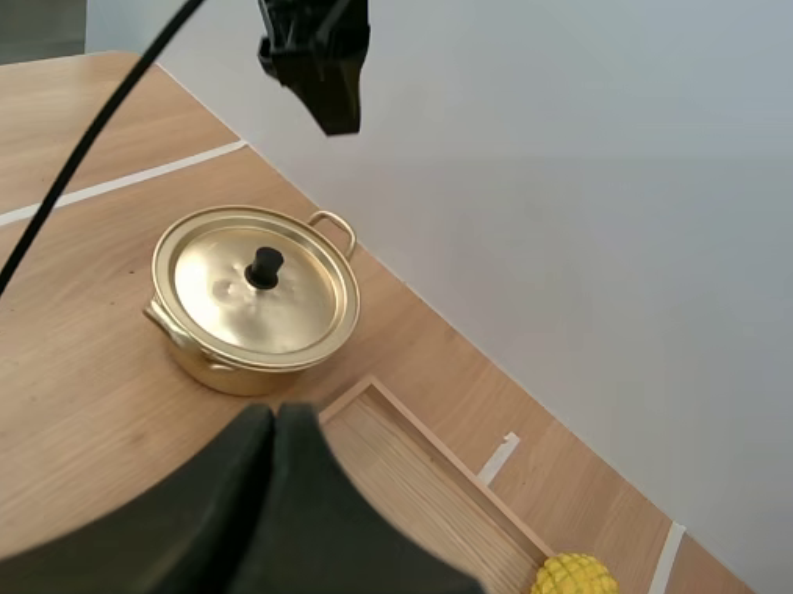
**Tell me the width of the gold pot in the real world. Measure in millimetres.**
Around 168 millimetres across.

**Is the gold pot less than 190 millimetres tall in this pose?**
Yep

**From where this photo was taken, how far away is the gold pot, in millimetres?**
Around 465 millimetres.

